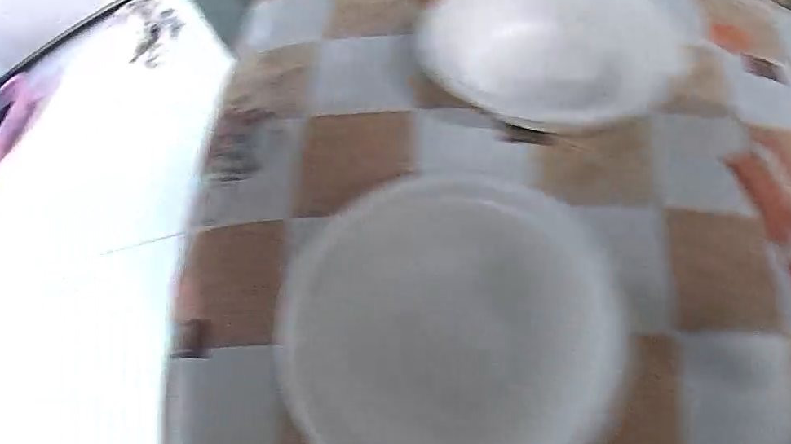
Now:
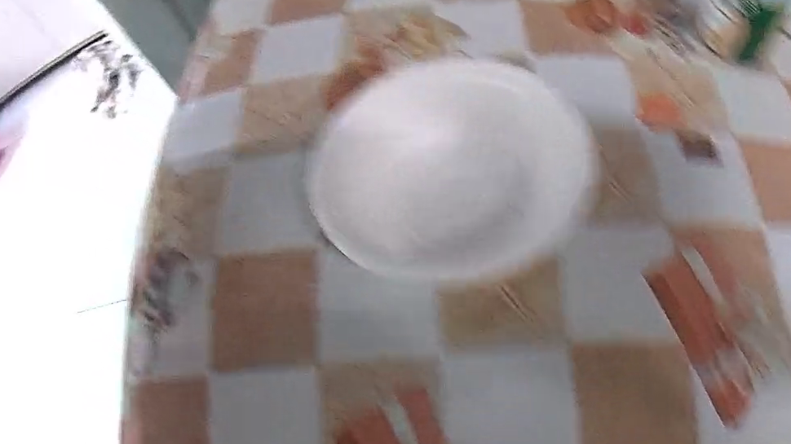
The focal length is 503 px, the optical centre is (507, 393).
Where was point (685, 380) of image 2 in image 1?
[766, 253]
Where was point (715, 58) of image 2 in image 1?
[773, 3]
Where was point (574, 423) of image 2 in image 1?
[666, 280]
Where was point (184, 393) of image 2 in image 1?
[258, 238]
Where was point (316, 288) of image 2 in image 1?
[412, 144]
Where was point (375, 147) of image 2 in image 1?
[478, 27]
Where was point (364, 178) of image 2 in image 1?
[467, 49]
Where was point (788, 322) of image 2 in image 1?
out of view
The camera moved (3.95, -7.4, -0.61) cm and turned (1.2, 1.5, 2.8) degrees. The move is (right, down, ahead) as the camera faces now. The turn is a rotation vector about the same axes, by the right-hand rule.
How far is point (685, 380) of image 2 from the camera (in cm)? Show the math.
Match in image 1: (766, 253)
Lens distortion: too large to triangulate
Estimated depth ≈ 26.5 cm
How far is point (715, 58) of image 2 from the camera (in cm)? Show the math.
Match in image 1: (773, 3)
Lens distortion: too large to triangulate
Estimated depth ≈ 29.4 cm
